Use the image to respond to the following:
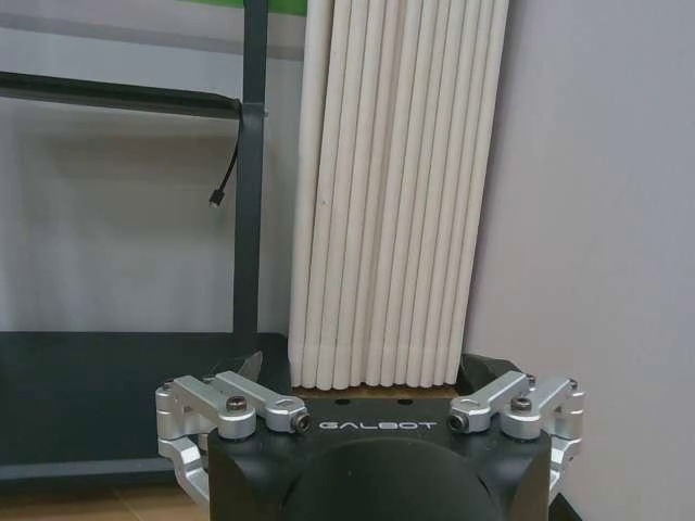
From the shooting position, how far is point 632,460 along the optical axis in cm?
53.0

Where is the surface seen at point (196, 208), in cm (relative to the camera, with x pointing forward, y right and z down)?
(92.8, -32.1, -12.0)

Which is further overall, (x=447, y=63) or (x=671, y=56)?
(x=447, y=63)

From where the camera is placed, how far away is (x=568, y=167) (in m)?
0.657

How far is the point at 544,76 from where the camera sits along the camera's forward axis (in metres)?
0.715

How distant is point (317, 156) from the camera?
806 mm

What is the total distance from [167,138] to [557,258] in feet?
2.549

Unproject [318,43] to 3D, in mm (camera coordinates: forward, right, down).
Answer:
(754, -44, -392)

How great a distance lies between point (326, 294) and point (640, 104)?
587mm

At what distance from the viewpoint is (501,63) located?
2.721 ft

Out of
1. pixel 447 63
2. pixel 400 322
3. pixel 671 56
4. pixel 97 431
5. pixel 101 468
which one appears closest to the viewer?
pixel 671 56

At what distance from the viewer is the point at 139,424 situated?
2.152 feet

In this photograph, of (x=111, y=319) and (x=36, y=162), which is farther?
(x=111, y=319)

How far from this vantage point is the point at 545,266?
70.5 cm

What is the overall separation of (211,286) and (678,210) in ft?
2.805

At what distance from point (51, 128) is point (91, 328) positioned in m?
0.436

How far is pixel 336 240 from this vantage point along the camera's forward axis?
32.89 inches

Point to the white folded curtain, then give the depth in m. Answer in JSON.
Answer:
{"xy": [395, 194], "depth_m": 0.834}
